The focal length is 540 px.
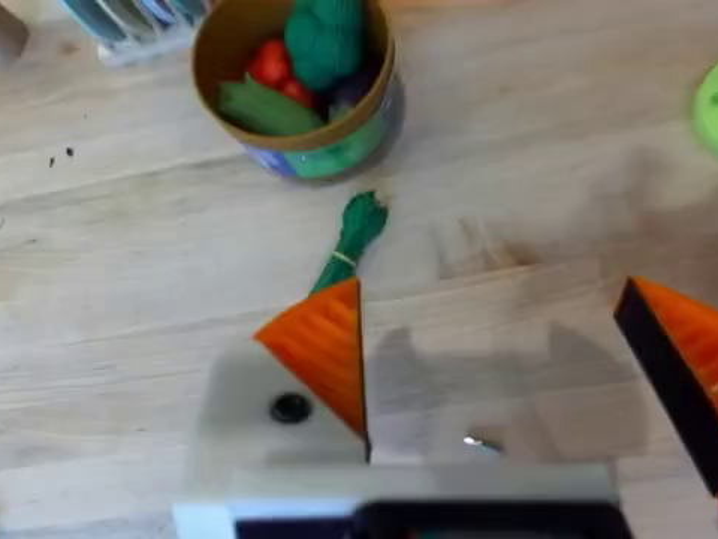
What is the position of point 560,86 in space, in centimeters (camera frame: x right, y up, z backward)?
(15.9, 14.5, -43.1)

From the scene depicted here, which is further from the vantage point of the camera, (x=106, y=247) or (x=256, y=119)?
(x=106, y=247)

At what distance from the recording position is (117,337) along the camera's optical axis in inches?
17.34

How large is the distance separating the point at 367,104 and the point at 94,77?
1.014 feet

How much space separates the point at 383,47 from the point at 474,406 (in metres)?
0.259

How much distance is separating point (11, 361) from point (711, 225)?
1.809 ft

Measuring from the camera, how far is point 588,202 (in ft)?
1.321

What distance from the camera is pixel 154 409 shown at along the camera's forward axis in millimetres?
421

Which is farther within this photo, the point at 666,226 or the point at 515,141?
the point at 515,141

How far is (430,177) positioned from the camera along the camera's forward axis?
1.408ft

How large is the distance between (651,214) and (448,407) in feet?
0.665

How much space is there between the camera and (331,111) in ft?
1.289

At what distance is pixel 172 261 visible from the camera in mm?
448

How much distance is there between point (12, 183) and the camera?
496mm

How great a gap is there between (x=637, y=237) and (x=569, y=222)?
0.048 meters

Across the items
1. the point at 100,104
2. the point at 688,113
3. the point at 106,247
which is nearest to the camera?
the point at 688,113

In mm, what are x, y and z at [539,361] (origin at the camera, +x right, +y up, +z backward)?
(126, -65, -380)

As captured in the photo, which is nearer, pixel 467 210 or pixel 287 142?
pixel 287 142

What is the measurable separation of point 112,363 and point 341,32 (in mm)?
305

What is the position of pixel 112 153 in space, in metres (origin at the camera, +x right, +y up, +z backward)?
(-0.218, 0.103, -0.485)

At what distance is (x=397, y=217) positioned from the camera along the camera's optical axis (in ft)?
1.395

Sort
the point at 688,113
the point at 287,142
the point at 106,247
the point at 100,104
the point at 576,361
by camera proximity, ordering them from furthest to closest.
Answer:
the point at 100,104 → the point at 106,247 → the point at 688,113 → the point at 576,361 → the point at 287,142

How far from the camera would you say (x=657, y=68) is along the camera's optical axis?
1.383ft
